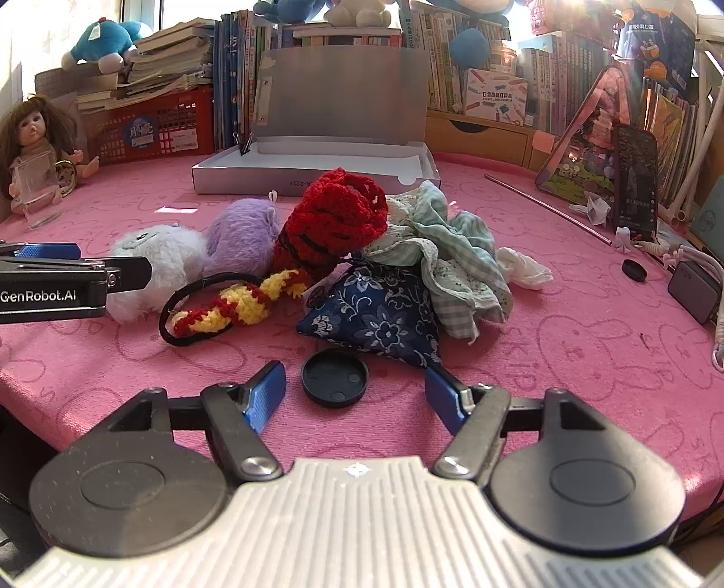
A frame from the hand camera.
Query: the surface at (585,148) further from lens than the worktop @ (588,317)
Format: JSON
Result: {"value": true}
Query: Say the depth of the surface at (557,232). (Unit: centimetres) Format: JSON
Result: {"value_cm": 34.5}
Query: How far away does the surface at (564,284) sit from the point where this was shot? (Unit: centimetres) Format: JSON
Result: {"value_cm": 25.2}
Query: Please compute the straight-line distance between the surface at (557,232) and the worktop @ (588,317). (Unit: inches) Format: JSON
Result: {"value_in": 6.5}
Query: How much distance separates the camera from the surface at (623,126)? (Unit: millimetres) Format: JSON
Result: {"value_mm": 324}
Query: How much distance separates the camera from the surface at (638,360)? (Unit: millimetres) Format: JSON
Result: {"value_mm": 176}
